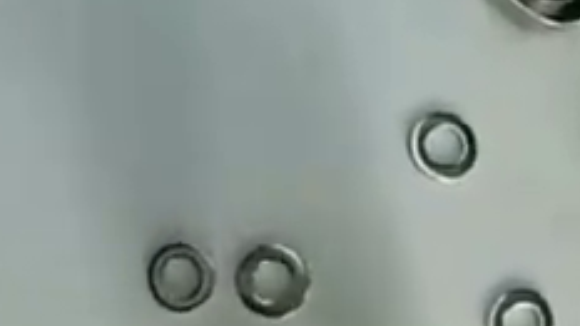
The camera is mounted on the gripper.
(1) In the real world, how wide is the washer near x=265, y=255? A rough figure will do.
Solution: 20 mm
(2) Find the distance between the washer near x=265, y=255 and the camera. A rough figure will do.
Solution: 140 mm
